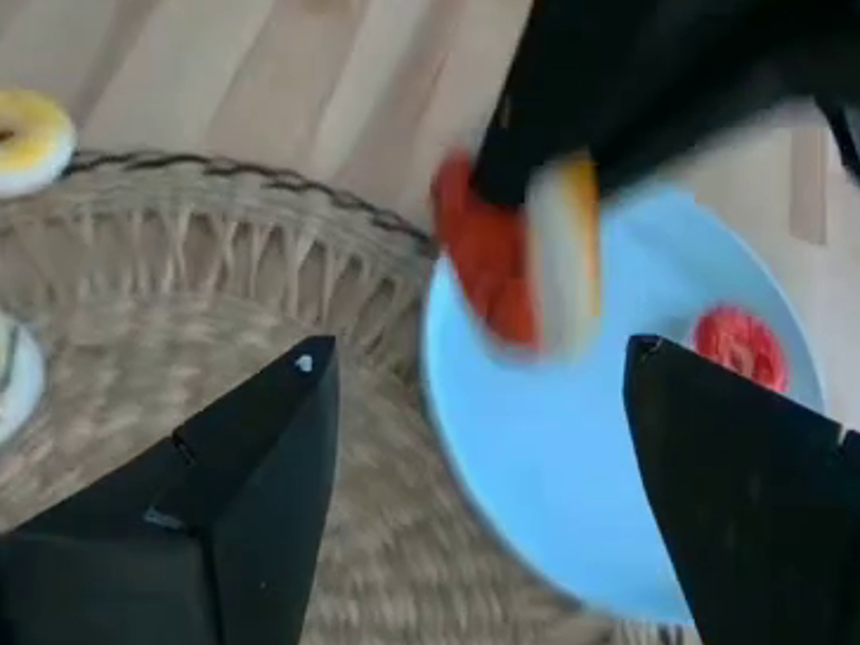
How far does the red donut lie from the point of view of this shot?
0.334m
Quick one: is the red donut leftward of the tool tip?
no
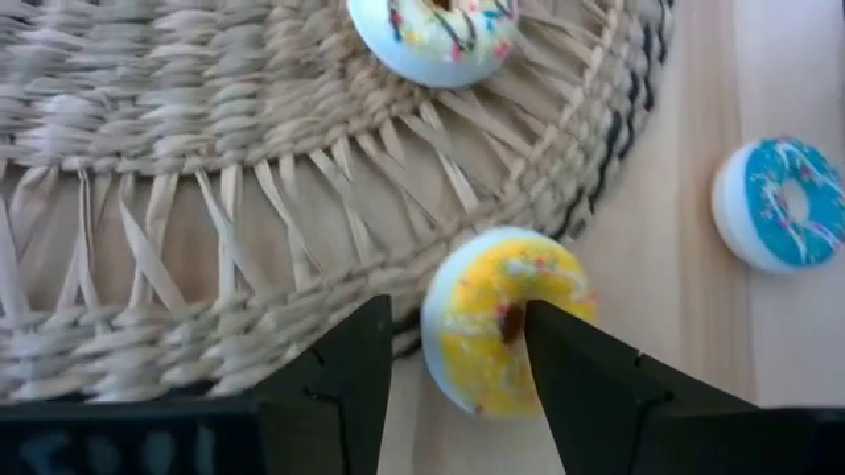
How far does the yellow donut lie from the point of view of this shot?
0.102m
